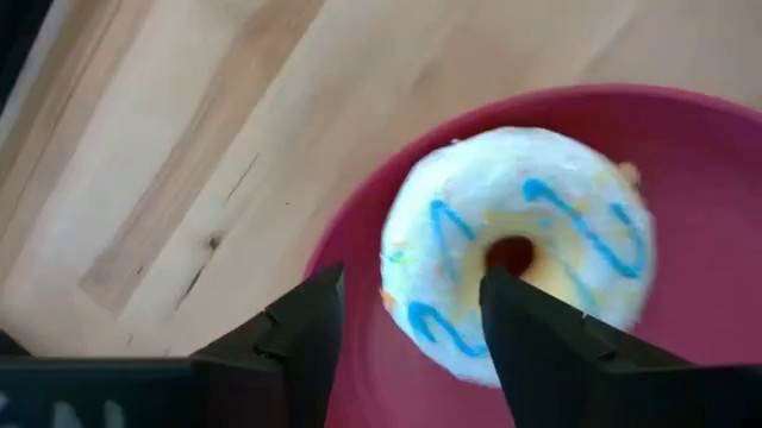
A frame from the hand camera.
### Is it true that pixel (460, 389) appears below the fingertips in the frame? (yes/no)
Yes.

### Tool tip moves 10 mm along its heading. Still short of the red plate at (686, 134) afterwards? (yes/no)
Yes

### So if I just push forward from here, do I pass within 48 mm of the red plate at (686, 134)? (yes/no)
No

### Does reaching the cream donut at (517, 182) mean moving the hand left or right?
Going by the photo, right.

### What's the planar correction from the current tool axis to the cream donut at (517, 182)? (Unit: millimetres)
It's 27 mm right and 28 mm up in the gripper's frame.

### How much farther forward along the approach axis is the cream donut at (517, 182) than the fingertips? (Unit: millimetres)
7 mm or so.

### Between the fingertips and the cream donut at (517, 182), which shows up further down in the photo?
The fingertips are further down in the photo.

